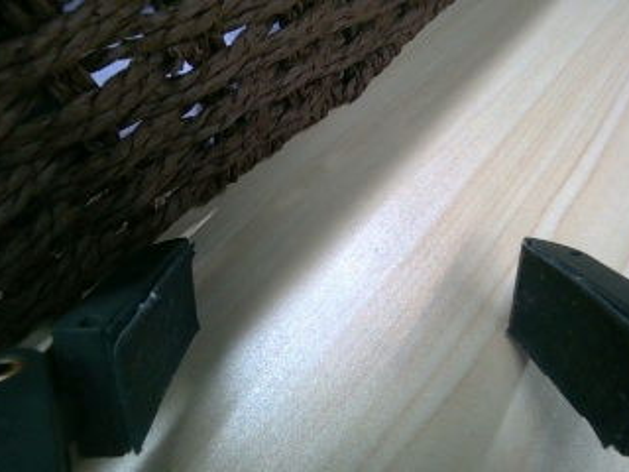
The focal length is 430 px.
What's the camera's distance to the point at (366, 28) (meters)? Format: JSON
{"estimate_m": 0.123}
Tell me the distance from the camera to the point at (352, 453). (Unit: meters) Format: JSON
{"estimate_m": 0.090}
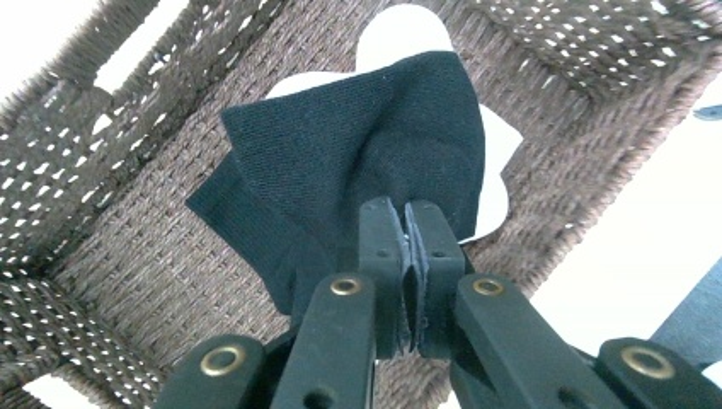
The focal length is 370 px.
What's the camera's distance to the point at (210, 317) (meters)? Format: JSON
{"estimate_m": 0.289}
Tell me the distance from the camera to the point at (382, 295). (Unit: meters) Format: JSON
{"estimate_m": 0.081}
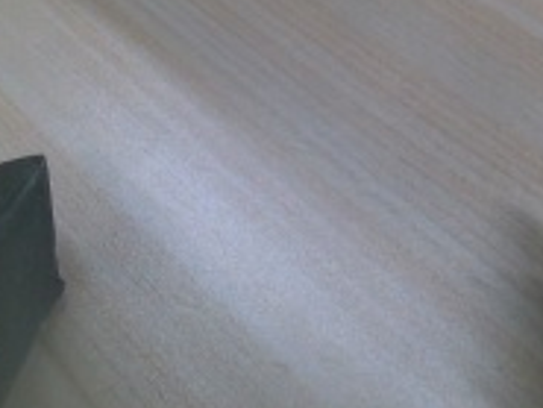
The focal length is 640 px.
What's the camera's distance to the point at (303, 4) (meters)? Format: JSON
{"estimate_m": 0.129}
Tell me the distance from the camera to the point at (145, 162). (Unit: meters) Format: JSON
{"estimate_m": 0.113}
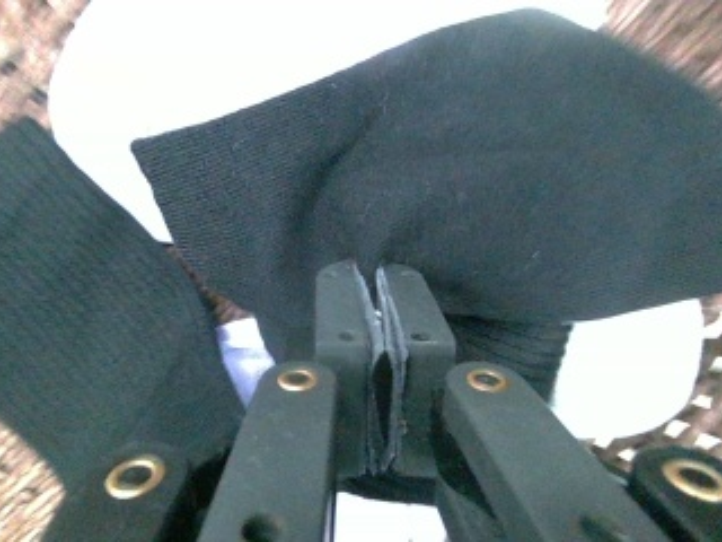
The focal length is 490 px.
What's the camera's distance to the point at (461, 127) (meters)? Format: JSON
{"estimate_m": 0.134}
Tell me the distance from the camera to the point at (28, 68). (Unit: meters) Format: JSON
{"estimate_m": 0.136}
